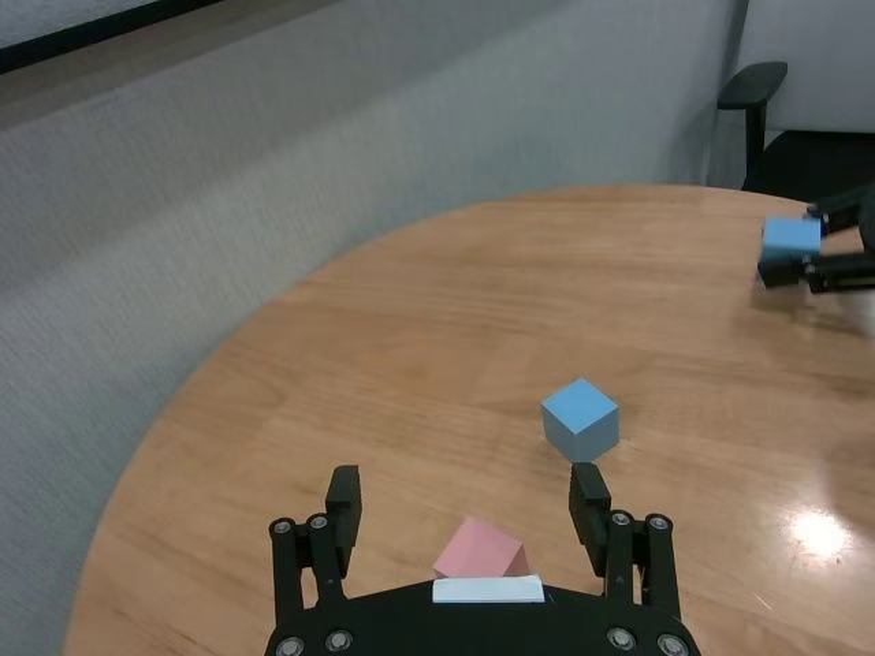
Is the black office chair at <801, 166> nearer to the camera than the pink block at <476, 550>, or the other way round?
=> pink block
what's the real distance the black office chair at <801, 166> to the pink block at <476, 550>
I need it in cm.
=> 119
